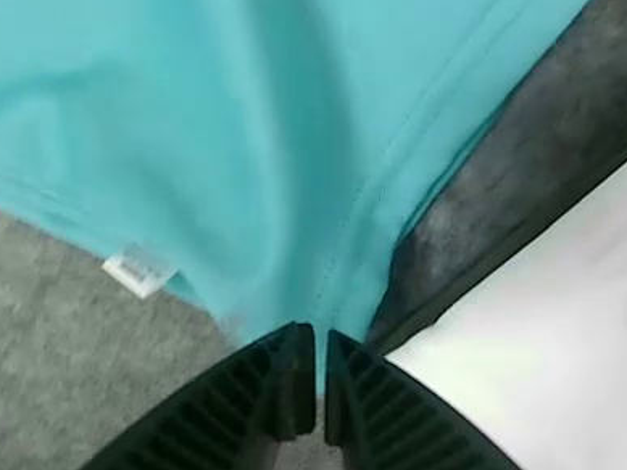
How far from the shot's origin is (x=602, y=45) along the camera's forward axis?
0.614 feet

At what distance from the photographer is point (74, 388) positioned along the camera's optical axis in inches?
8.80

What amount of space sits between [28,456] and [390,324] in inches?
4.67

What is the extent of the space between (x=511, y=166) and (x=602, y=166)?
0.026 meters

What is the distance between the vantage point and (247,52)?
0.184 meters

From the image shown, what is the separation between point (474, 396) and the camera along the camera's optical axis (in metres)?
0.171

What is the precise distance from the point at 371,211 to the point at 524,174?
4.4 centimetres

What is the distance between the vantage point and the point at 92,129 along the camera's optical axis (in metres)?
0.195

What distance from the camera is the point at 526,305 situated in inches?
6.56

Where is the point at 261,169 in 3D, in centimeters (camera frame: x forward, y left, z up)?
(18.5, 1.3, 1.7)

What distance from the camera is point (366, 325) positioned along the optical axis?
0.207 metres

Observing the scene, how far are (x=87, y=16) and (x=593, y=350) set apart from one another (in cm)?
14.8

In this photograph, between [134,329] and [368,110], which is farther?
[134,329]

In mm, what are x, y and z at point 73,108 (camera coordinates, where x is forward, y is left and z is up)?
(193, 62, 33)

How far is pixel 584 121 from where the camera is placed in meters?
0.194

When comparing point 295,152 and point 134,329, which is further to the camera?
point 134,329

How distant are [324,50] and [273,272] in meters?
0.059

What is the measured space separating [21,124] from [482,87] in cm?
12.1

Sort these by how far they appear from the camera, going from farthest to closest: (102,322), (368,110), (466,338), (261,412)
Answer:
(102,322), (368,110), (466,338), (261,412)

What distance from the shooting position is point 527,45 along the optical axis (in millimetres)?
186

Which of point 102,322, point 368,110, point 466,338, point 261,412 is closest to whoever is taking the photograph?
point 261,412

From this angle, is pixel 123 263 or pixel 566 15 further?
pixel 123 263

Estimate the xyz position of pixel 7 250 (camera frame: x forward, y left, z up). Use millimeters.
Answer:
(208, 84, -4)
